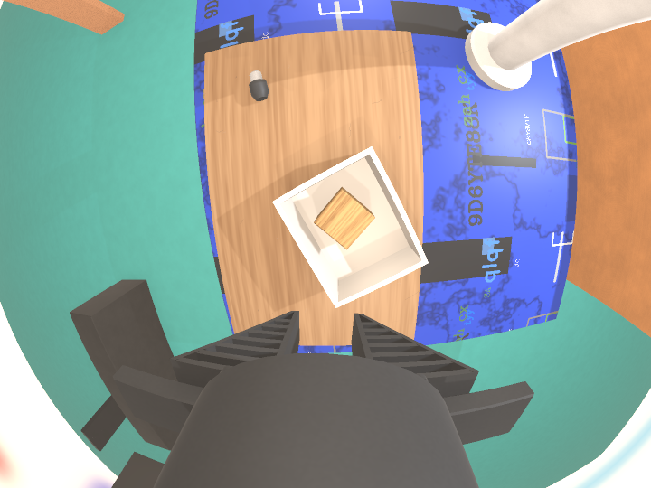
<question>Taking depth into account, what's the distance between the plug at [258, 86] and the block at [344, 218] (mm)?</question>
<answer>167 mm</answer>
<question>Taking depth into account, what's the distance between the point at [183, 336] and the bin at [372, 248] (mm)?</question>
<answer>1259 mm</answer>
<question>Taking depth into account, what's the distance between the point at [119, 318] and the point at [260, 20] (mm)?</question>
<answer>1188 mm</answer>
